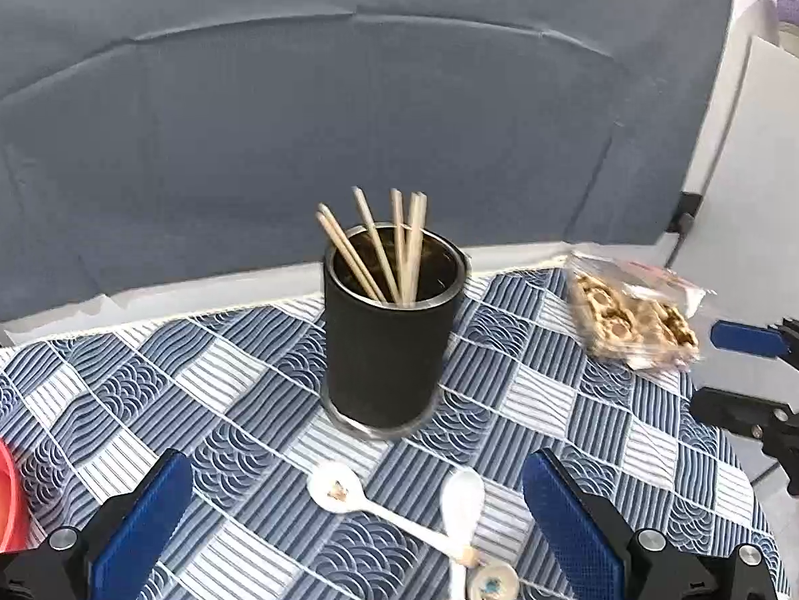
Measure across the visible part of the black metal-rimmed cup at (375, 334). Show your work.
Real size ≈ 9.0 cm
Opposite edges: (326, 334), (448, 335)
Apparent size = √((448 − 326)² + (335 − 334)²) = 122 px
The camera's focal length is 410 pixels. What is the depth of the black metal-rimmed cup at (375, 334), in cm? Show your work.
Depth = focal length × real size / apparent size = 410 × 9.0 / 122 = 30.2 cm
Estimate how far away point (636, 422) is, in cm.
37.3
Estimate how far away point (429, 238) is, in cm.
31.5
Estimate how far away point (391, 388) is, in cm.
32.1
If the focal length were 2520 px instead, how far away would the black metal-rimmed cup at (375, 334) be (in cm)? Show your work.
Depth = focal length × real size / apparent size = 2520 × 9.0 / 122 = 185.9 cm
